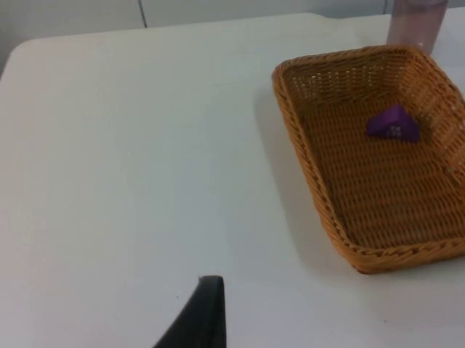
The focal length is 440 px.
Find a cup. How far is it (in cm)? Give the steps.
Position in the image: (416, 22)
Opposite edges: (392, 17), (439, 27)
Span in the image = √((439 − 392)² + (27 − 17)²) = 48 px
Physical span ≈ 6.4 cm
Distance = focal length × physical span / span in the image = 440 × 6.4 / 48 = 58.7 cm
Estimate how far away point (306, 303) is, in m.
0.425
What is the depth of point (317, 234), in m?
0.474
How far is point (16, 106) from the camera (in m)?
0.643
